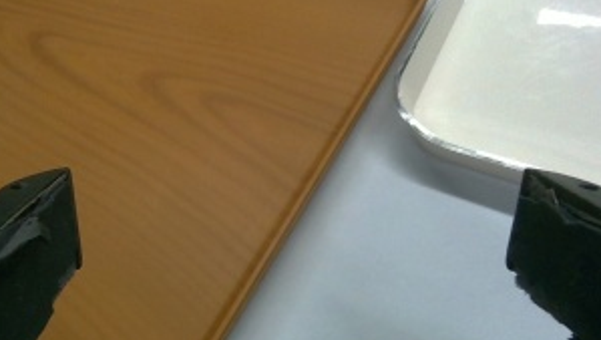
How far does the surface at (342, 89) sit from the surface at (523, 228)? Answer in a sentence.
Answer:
The vector from the surface at (523, 228) to the surface at (342, 89) has a length of 0.124m.
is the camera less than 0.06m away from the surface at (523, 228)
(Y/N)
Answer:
N
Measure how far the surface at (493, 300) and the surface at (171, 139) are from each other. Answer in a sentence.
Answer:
Taking depth into account, the surface at (493, 300) and the surface at (171, 139) are 0.140m apart.
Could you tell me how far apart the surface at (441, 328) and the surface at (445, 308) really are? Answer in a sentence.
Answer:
The surface at (441, 328) and the surface at (445, 308) are 0.007m apart.
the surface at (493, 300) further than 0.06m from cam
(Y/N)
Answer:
Y
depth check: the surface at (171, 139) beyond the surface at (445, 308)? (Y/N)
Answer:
Y
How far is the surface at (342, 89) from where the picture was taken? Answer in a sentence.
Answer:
Relative to the camera, the surface at (342, 89) sits at a depth of 0.200m.
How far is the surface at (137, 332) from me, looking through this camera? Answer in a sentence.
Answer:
Along the camera's viewing axis, the surface at (137, 332) is 0.147m out.
